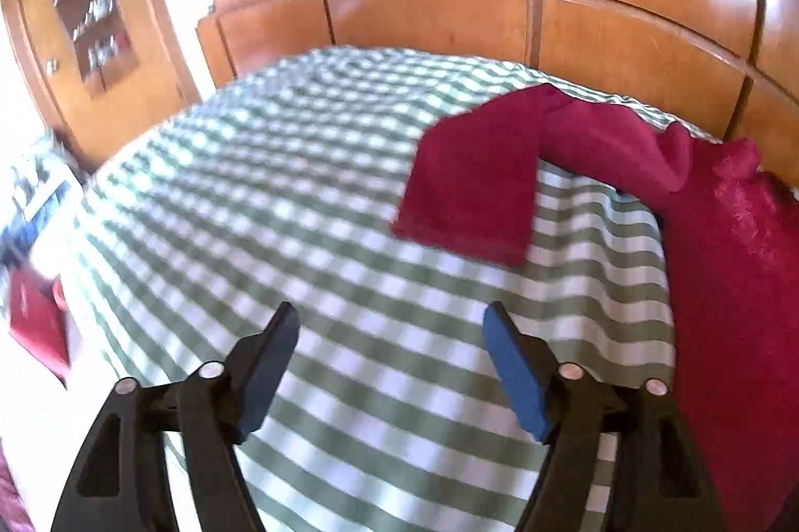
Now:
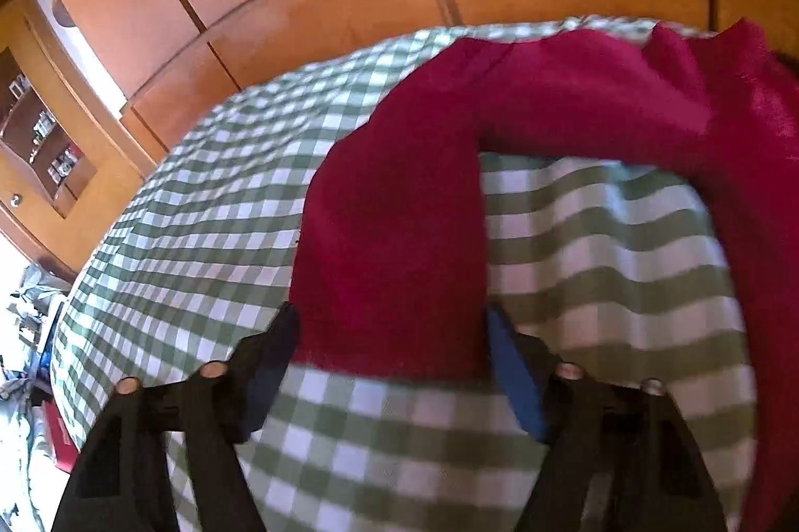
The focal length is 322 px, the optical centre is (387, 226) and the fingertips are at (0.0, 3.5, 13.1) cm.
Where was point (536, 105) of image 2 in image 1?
[580, 141]
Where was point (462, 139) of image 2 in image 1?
[534, 144]
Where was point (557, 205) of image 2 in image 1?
[574, 198]
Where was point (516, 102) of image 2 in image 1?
[570, 135]
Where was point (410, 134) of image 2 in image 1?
[499, 132]
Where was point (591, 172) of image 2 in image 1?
[598, 189]
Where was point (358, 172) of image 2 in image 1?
[459, 143]
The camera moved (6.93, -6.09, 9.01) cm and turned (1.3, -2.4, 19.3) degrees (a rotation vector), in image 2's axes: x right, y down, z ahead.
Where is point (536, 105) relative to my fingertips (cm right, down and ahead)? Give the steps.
Match in image 1: (580, 141)
Lens distortion: too large to triangulate
Estimated depth: about 15.2 cm
Right of the camera: about 8.1 cm
Down from the camera: about -6.6 cm
Offset = (right, down, depth) - fingertips = (8.1, -6.6, 15.2) - (0.0, 3.5, 13.1) = (8.1, -10.1, 2.1) cm
Between the fingers? no
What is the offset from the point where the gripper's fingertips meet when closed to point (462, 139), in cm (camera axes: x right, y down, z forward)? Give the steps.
Match in image 1: (534, 144)
Lens distortion: too large to triangulate
Estimated depth: about 16.6 cm
Right of the camera: about 4.1 cm
Down from the camera: about -4.7 cm
Offset = (right, down, depth) - fingertips = (4.1, -4.7, 16.6) - (0.0, 3.5, 13.1) = (4.1, -8.2, 3.5) cm
Between the fingers? no
